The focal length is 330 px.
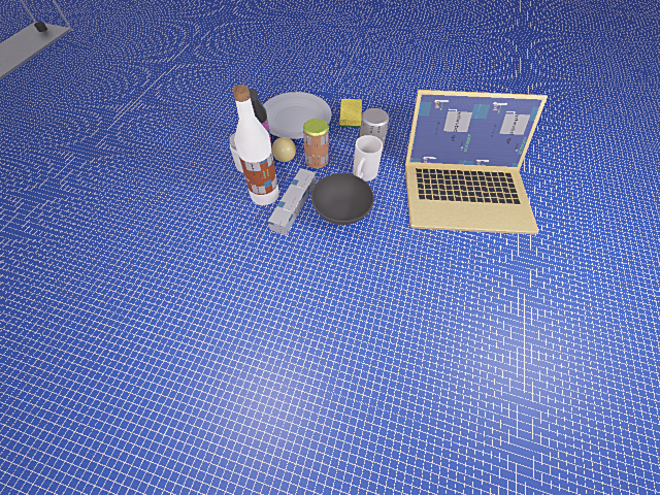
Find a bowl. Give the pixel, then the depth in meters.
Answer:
(342, 198), 0.876 meters

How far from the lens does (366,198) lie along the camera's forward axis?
2.784 ft

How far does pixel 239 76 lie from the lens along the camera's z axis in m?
1.17

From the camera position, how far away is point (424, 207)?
2.800 feet

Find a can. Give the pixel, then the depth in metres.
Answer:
(316, 142), 0.855 metres

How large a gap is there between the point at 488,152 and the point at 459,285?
1.310ft

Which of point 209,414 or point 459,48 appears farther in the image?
point 459,48

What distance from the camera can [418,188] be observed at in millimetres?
888

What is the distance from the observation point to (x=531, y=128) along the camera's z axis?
861mm

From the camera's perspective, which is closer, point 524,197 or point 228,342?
point 228,342

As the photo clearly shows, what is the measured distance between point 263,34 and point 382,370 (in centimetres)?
132.7

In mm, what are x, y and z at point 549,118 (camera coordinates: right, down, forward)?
(706, -417, 1068)

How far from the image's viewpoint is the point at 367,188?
84.3 centimetres

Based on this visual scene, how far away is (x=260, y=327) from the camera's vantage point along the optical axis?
696mm

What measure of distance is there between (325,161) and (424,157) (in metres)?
0.27

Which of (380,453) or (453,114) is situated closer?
(380,453)

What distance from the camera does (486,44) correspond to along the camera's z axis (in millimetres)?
1298

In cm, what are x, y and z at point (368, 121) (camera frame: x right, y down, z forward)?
(10.3, -33.5, 87.9)

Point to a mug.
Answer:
(366, 159)

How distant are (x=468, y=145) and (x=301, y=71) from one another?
66.2 centimetres

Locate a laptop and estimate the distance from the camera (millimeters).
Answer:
(470, 161), 918 millimeters
